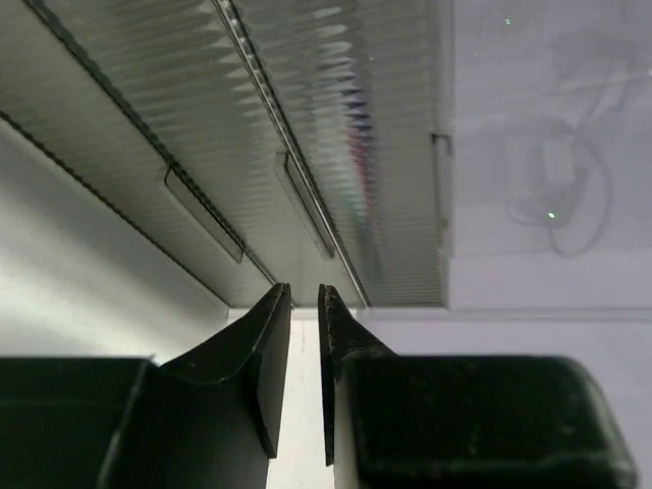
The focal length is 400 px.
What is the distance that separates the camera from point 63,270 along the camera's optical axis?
6.86 inches

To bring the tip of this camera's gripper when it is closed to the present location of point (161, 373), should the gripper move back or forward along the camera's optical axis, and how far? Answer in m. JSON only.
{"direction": "back", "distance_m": 0.110}

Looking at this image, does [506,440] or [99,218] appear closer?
[506,440]

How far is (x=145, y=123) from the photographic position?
6.72 inches

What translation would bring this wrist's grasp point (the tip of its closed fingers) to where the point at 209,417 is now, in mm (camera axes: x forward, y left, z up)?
(-100, 8, -4)

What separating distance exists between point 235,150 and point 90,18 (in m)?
0.072

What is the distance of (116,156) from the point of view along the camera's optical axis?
18.2cm

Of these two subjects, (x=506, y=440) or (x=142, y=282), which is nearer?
(x=506, y=440)

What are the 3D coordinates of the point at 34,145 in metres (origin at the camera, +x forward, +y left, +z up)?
(0.165, 0.118, 0.043)

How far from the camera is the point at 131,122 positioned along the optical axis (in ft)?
0.555

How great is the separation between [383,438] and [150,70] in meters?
0.160

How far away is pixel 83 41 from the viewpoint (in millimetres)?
140

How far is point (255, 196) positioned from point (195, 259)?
70 mm

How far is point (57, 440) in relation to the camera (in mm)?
31

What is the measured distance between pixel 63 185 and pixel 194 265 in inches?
3.78

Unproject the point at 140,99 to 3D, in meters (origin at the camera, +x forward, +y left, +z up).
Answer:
(0.161, 0.072, 0.060)

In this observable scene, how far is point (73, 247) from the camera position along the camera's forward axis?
180 millimetres

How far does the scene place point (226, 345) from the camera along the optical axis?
0.287 ft

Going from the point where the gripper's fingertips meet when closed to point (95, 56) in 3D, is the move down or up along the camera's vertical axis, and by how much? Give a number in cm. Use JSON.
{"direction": "up", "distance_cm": 8.7}

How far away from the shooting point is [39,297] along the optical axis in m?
0.162

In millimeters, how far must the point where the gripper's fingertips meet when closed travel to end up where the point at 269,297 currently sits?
26

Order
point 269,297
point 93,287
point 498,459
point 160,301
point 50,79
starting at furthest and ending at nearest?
point 160,301 > point 93,287 > point 50,79 > point 269,297 > point 498,459

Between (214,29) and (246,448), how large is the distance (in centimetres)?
12.9

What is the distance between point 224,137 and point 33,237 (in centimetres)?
8.9

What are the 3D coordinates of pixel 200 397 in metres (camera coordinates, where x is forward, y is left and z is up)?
(0.045, 0.013, -0.017)

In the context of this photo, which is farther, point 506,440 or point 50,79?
point 50,79

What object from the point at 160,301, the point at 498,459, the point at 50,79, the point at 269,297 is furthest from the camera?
the point at 160,301
